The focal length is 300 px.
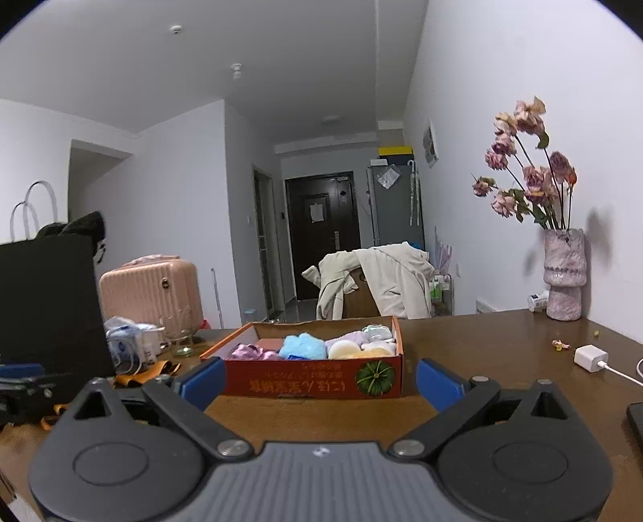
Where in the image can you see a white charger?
(590, 358)

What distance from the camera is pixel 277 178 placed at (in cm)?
457.3

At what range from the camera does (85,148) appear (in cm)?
225.9

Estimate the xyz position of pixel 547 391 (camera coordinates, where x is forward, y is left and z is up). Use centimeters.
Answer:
(7.0, -7.0, -3.1)

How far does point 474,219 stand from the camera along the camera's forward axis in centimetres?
150.1

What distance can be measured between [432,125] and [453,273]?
117.9 centimetres

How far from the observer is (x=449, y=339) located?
62.7 cm

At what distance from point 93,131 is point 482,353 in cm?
382.3

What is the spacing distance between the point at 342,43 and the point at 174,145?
2127mm

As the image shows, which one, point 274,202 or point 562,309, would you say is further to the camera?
point 274,202

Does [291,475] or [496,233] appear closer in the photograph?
[291,475]

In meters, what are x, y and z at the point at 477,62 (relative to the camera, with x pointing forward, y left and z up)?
(0.917, -0.699, 1.033)

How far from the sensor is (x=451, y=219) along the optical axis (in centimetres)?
196.2

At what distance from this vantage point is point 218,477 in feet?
0.150

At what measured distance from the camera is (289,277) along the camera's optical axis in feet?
16.347

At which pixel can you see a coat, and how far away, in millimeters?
[377,281], 1317 millimeters

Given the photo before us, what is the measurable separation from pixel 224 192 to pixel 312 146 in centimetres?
222.4

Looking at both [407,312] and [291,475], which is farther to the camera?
[407,312]

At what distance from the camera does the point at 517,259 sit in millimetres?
1032
